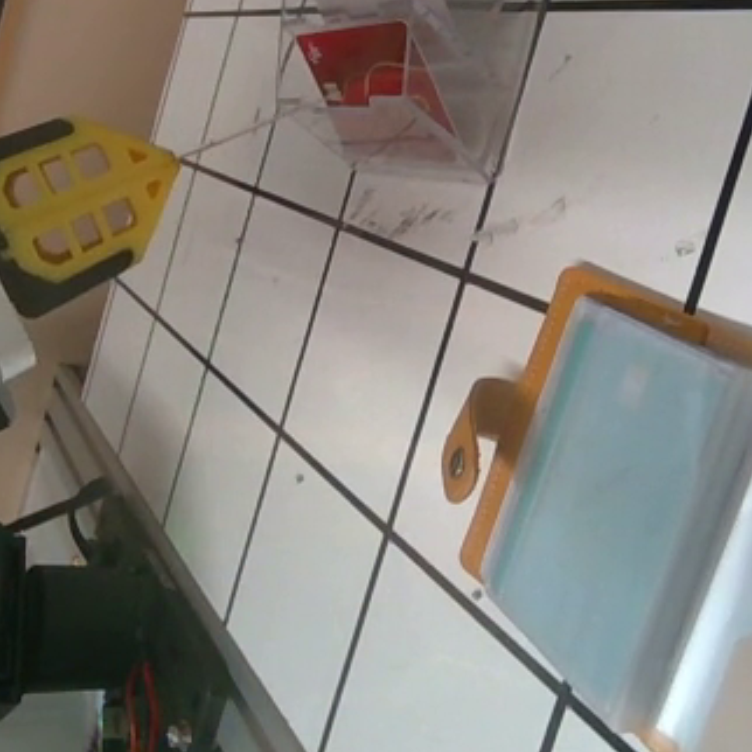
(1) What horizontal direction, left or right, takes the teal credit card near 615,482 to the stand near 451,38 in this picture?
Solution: left
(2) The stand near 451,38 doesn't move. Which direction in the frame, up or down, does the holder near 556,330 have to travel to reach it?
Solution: up
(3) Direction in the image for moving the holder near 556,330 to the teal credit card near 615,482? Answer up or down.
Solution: down
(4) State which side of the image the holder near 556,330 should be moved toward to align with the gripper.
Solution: left
